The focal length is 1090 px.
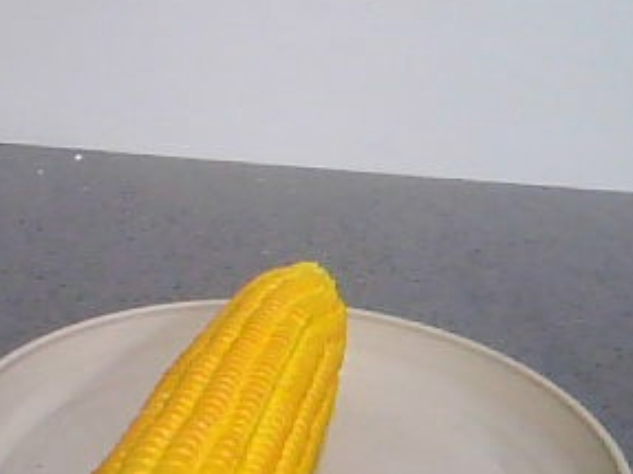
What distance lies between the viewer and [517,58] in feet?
2.162

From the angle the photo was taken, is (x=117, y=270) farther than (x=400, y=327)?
Yes

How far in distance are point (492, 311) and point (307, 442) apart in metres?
0.195

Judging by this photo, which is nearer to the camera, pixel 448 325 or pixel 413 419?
pixel 413 419

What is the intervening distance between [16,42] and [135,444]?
1.453 ft

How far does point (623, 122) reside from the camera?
2.213 feet

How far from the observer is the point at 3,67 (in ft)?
2.146

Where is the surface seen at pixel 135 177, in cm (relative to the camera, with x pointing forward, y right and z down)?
(58.1, -9.6, -3.2)

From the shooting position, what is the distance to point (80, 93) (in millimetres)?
660

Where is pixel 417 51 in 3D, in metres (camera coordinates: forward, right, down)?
(0.656, 0.061, -0.110)

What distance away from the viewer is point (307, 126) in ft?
2.198

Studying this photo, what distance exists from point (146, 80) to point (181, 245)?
0.613 feet

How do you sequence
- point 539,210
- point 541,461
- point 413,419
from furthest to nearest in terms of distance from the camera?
point 539,210, point 413,419, point 541,461

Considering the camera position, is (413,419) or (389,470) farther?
(413,419)

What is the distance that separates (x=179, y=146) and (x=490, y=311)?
10.68 inches

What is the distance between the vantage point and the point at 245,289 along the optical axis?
0.340 metres

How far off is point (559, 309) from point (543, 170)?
0.717ft

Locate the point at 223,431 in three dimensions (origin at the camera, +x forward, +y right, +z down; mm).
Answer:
(264, -23, 47)

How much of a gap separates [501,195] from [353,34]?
0.432 feet

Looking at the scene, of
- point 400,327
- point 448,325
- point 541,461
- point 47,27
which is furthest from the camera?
point 47,27

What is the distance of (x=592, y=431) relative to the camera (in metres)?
0.332

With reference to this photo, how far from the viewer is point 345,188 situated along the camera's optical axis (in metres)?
0.602

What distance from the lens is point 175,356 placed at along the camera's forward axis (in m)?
0.373
